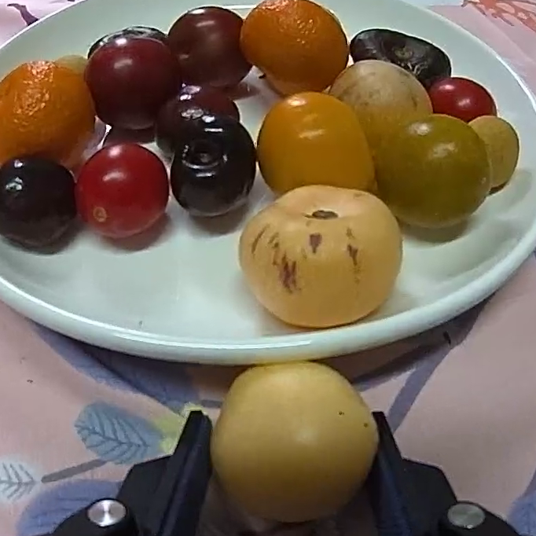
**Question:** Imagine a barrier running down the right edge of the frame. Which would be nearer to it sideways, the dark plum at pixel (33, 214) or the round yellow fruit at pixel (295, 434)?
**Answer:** The round yellow fruit

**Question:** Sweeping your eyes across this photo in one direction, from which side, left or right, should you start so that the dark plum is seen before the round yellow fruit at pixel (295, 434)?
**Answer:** Left

